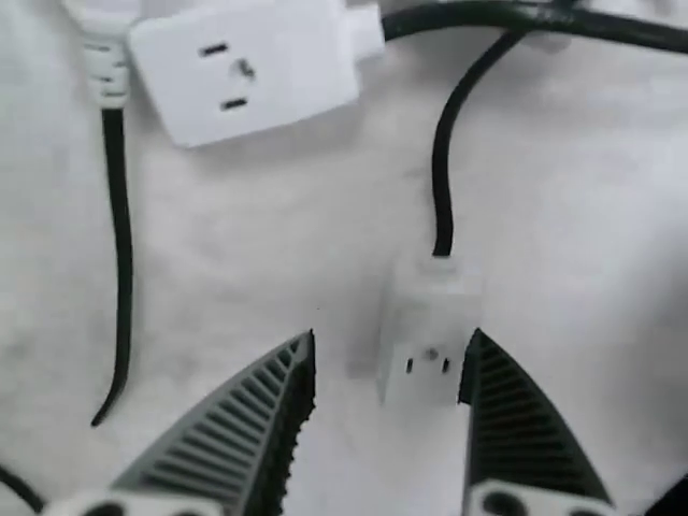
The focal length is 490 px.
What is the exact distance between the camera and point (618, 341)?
6.90 inches

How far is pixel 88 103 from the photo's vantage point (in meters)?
0.12

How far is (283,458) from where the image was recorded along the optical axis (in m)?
0.10

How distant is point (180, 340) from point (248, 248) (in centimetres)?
4.4

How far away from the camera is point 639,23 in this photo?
9.8cm

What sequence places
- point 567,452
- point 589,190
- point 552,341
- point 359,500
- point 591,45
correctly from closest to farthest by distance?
1. point 567,452
2. point 591,45
3. point 589,190
4. point 552,341
5. point 359,500

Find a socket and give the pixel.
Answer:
(424, 344)

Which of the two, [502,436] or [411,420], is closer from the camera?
[502,436]

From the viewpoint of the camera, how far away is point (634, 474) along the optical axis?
21.9 cm

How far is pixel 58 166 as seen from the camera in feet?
0.43

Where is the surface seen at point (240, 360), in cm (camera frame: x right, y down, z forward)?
(-3.3, 3.8, 17.1)

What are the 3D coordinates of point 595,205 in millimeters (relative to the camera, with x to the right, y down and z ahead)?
(77, -14, 145)

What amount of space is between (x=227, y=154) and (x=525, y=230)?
0.09 meters

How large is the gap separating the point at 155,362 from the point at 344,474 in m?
0.10

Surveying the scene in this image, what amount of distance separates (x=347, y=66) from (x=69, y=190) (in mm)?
85

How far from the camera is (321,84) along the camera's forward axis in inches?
4.03

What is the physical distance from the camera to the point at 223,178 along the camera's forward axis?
13.4cm
